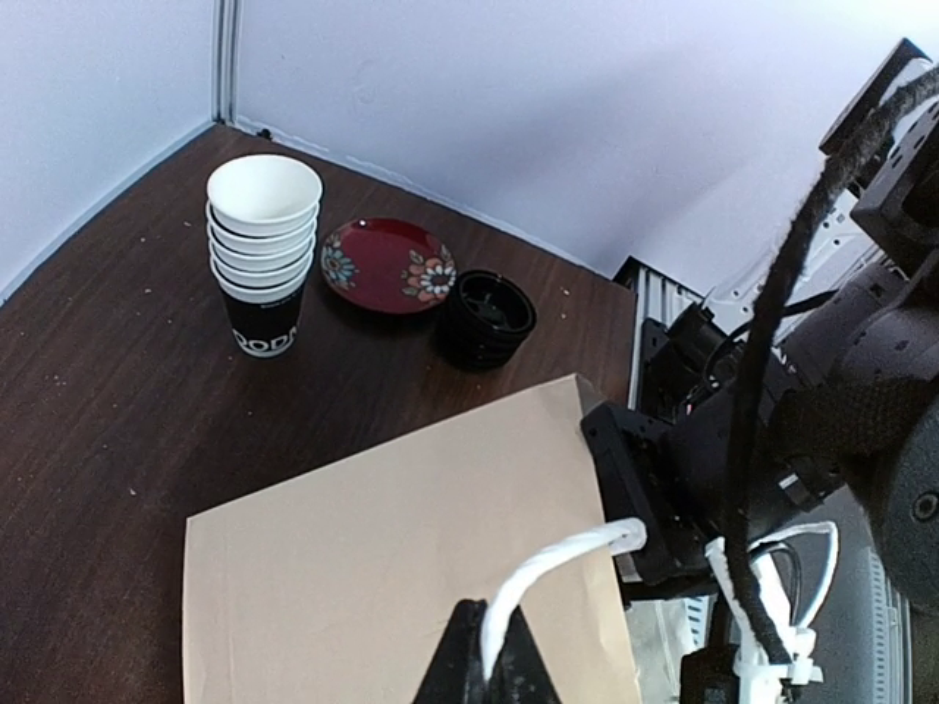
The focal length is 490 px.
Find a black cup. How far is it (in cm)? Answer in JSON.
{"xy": [487, 314], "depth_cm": 49.4}
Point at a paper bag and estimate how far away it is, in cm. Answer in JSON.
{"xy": [327, 578], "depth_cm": 19.8}
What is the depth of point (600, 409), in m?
0.169
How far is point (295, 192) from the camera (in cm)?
35.4
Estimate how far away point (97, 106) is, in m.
0.419
